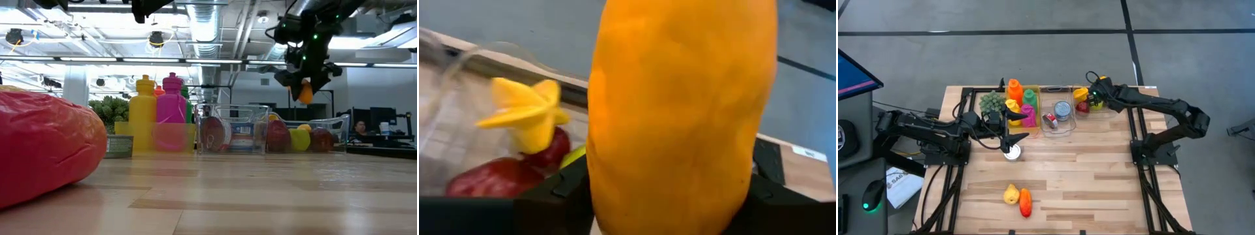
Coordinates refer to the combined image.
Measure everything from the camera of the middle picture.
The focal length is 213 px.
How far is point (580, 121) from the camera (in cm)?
28.2
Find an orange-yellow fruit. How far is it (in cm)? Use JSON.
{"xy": [680, 111], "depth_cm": 5.4}
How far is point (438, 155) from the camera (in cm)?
22.6
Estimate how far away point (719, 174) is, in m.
0.061
